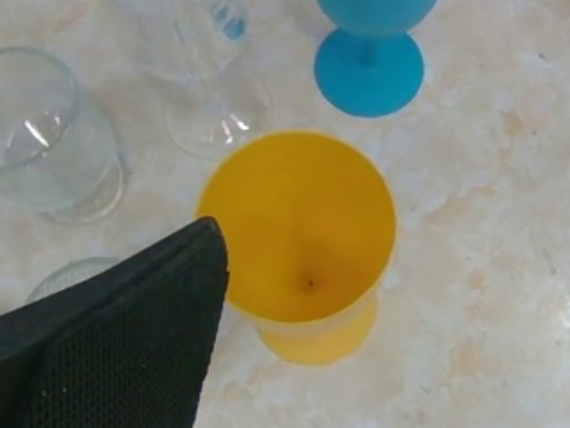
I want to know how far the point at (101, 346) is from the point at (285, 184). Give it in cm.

They're about 26.0 cm apart.

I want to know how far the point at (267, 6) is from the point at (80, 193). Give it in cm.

They're about 18.7 cm apart.

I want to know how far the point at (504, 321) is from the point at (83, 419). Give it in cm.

They're about 40.5 cm apart.

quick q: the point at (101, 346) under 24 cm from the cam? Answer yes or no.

Yes.

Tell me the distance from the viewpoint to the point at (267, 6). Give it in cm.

That's 55.3 cm.

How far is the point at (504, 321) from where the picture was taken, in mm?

Maybe 471 mm.

